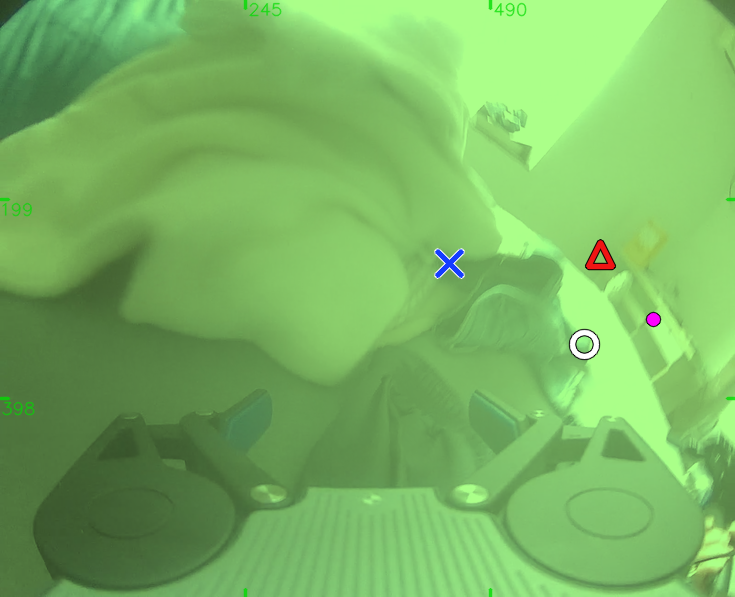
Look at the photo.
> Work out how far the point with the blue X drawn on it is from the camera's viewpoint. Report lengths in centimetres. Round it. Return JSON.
{"estimate_cm": 32}
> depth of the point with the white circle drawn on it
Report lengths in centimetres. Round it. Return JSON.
{"estimate_cm": 46}
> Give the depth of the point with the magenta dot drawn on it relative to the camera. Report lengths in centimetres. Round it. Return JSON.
{"estimate_cm": 121}
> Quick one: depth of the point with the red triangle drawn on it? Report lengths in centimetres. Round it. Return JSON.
{"estimate_cm": 157}
